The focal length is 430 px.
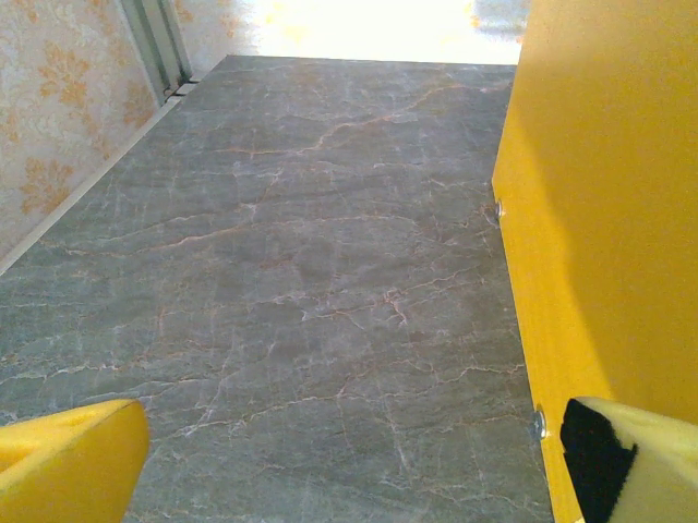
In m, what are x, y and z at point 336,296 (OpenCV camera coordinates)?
(-0.004, 0.017, 0.218)

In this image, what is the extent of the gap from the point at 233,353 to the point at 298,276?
0.054 metres

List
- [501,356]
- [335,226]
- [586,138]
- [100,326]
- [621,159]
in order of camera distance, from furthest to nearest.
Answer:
[335,226] → [100,326] → [501,356] → [586,138] → [621,159]

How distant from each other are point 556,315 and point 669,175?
72 millimetres

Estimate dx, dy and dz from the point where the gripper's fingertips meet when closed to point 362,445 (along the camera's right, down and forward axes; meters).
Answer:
(0.006, 0.036, 0.072)

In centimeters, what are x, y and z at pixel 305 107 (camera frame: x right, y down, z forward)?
(-3.2, -13.1, 36.1)

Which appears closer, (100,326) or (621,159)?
(621,159)

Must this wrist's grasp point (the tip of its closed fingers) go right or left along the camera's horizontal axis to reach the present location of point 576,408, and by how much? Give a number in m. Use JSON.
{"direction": "right", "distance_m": 0.047}

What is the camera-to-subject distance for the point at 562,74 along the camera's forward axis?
15.8cm

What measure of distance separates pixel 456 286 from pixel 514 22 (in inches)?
11.40

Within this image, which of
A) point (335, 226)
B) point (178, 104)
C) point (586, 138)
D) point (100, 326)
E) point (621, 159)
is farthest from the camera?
point (178, 104)

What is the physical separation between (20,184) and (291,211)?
22.5cm

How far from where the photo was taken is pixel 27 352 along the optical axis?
20.5cm

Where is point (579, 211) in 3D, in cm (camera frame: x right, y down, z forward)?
(7.6, -1.6, 13.7)

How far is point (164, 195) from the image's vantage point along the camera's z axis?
0.285 meters

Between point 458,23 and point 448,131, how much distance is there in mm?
136

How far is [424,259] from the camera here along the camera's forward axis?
9.14 inches

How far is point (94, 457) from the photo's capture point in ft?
0.260

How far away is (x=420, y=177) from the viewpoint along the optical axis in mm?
284

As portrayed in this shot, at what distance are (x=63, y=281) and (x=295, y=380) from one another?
0.148 metres

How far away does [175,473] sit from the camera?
6.40 inches

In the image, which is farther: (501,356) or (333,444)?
(501,356)

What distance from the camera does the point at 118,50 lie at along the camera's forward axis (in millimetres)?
403

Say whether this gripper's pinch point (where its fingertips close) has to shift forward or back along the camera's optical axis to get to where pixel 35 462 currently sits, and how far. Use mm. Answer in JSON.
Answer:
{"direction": "back", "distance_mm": 27}

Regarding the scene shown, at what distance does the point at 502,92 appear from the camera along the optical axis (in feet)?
1.182

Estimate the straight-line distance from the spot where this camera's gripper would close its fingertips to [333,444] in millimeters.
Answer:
82

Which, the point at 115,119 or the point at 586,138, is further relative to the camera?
the point at 115,119
